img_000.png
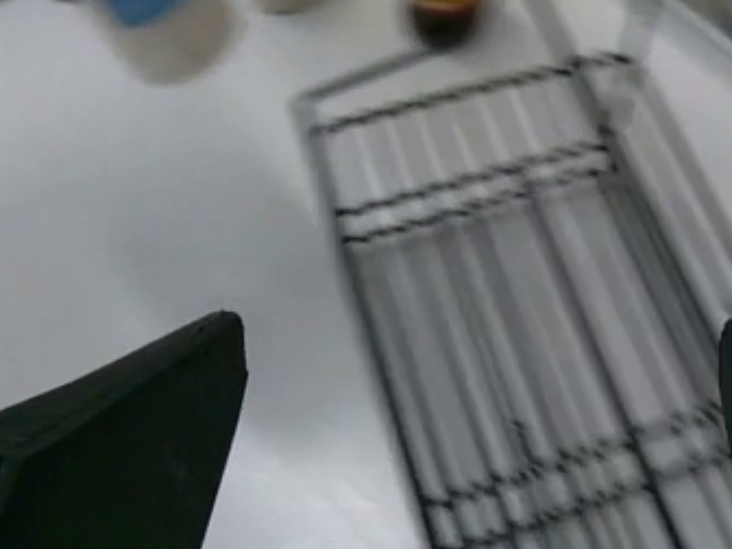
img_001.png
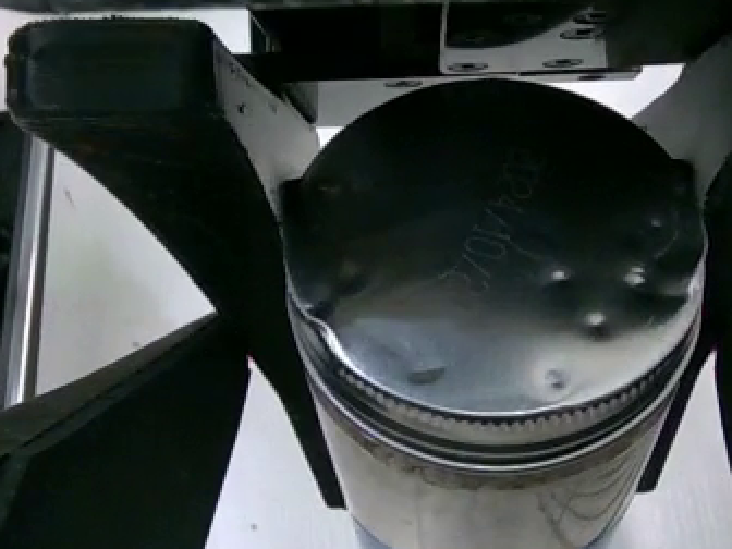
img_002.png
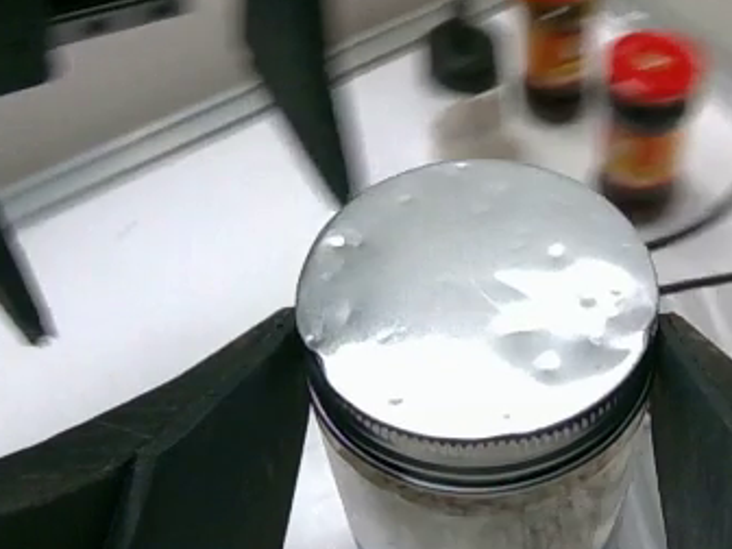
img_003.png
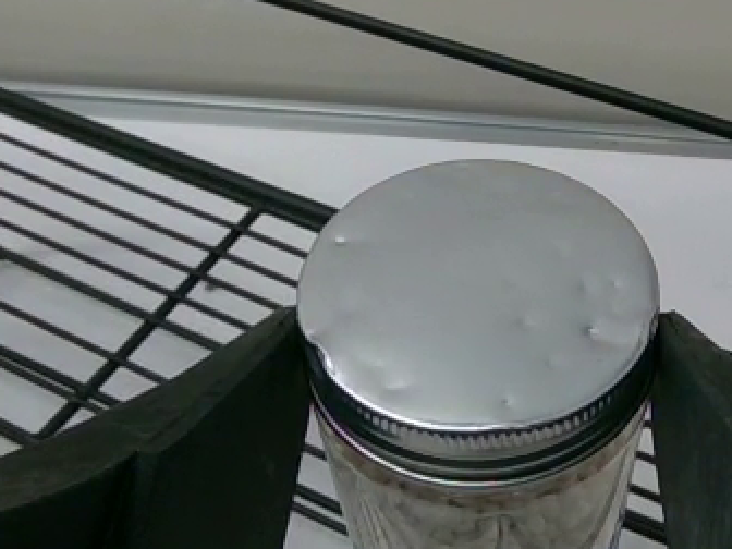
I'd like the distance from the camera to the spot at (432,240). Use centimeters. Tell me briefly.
The depth is 13.8 cm.
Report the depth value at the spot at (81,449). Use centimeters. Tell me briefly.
Its depth is about 9.4 cm.
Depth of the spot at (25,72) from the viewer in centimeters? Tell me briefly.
Looks like 69.6 cm.
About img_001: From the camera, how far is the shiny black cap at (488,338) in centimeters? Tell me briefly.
Depth: 10.6 cm.
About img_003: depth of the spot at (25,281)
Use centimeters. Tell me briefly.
53.7 cm from the camera.
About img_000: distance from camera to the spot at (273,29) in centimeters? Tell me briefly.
The spot at (273,29) sits about 70.5 cm away.
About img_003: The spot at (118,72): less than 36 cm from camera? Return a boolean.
false
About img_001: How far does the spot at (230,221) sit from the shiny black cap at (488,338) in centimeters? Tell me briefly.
roughly 3.9 cm
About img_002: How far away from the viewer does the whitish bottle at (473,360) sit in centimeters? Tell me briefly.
Depth: 12.4 cm.
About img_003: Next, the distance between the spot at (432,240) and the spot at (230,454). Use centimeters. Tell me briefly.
Best guess: 4.7 cm.
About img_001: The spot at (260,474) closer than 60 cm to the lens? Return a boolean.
true
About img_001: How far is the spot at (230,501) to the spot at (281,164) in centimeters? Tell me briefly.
Around 37.3 cm, point to point.
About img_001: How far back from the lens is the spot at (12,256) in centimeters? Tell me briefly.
It's about 53.6 cm away.
